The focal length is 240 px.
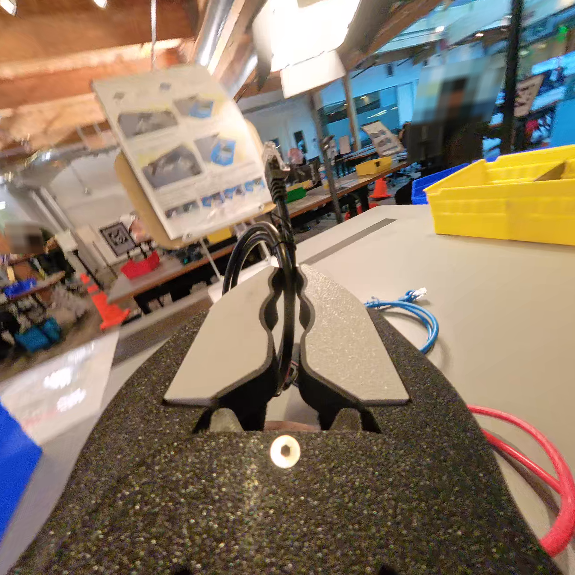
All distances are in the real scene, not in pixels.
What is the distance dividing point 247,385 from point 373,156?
556.4 centimetres

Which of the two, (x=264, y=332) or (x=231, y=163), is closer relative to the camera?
(x=264, y=332)

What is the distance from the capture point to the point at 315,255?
0.659m

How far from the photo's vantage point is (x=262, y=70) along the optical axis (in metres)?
0.602

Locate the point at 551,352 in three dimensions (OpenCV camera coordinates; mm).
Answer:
(262, 65, 239)

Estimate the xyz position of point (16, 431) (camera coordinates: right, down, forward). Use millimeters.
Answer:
(-335, 177, 298)

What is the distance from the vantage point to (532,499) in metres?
0.160

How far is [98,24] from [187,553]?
5.155m

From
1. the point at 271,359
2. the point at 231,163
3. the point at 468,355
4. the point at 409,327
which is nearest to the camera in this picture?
the point at 271,359

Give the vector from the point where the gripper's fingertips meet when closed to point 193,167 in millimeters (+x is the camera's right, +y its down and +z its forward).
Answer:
(-221, -274, 427)

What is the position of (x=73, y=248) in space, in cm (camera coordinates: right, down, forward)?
(-393.2, -71.4, 443.9)

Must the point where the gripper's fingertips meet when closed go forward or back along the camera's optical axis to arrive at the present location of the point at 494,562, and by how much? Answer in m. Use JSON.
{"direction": "back", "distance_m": 0.107}

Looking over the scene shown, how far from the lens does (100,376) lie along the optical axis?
1.473 ft

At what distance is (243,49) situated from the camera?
3640 millimetres

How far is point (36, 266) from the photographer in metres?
4.575

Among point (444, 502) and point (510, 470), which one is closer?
point (444, 502)

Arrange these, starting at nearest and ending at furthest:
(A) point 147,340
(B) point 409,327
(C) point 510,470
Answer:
(C) point 510,470 < (B) point 409,327 < (A) point 147,340

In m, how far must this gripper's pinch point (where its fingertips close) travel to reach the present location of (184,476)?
0.110

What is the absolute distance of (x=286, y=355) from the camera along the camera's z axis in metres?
0.134

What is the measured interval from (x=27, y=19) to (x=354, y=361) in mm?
5160

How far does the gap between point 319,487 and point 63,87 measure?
20.224 ft

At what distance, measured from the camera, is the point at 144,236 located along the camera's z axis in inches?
140.70

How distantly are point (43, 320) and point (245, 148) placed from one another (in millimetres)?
4001

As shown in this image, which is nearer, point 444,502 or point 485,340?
point 444,502

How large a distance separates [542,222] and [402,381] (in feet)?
1.631

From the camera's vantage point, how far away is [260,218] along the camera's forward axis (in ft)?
3.823

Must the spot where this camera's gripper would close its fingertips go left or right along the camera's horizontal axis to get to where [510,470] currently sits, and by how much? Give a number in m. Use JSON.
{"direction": "right", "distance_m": 0.162}
